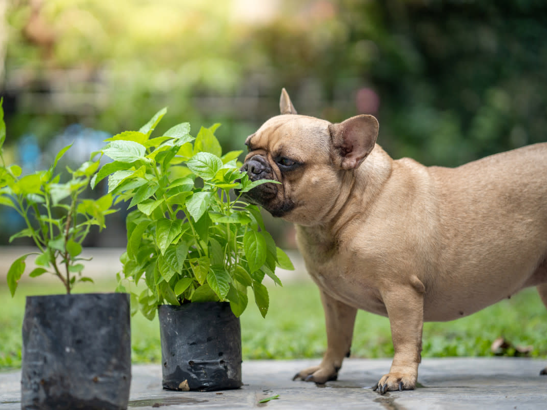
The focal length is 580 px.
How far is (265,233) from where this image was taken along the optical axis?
2.84 metres

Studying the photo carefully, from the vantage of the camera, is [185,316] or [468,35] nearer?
[185,316]

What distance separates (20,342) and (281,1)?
32.7 feet

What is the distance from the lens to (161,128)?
11183mm

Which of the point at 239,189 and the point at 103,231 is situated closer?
the point at 239,189

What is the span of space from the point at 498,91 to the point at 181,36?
257 inches

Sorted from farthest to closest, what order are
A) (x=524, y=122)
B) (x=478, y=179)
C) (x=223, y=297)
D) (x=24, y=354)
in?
(x=524, y=122), (x=478, y=179), (x=223, y=297), (x=24, y=354)

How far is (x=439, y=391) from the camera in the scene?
2708mm

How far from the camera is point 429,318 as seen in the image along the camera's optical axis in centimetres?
332

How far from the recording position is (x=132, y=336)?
5376 mm

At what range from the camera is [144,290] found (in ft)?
9.88

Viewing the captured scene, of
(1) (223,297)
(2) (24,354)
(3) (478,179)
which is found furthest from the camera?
(3) (478,179)

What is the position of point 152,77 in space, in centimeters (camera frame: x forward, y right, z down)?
(1131, -240, -252)

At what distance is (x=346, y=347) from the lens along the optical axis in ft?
11.3

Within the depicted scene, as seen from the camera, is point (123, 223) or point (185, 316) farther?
point (123, 223)

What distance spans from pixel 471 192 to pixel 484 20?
9.07 m

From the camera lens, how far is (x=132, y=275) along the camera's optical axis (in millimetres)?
2843

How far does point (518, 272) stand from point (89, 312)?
230 centimetres

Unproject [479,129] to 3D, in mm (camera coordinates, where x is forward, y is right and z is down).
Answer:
(10494, 3713, -1357)

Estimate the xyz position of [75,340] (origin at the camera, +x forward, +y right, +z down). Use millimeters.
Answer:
(2110, -730, 500)

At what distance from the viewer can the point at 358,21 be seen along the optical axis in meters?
11.5

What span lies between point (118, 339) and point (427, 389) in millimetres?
1515

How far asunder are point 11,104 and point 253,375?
9904mm
